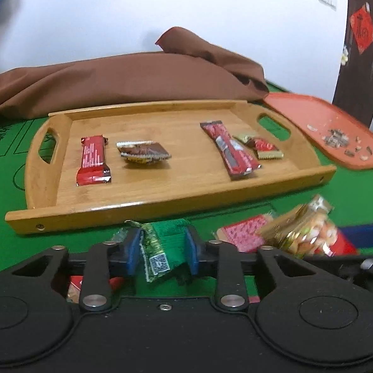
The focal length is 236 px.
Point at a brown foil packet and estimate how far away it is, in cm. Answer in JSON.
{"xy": [143, 152], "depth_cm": 26.0}
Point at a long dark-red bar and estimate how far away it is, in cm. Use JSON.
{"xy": [231, 152], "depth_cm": 27.9}
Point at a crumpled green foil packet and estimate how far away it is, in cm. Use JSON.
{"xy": [163, 246], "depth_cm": 14.8}
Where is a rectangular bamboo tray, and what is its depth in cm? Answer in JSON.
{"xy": [176, 208], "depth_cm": 21.3}
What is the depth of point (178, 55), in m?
0.586
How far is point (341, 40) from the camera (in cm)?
97.0
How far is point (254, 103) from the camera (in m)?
0.533
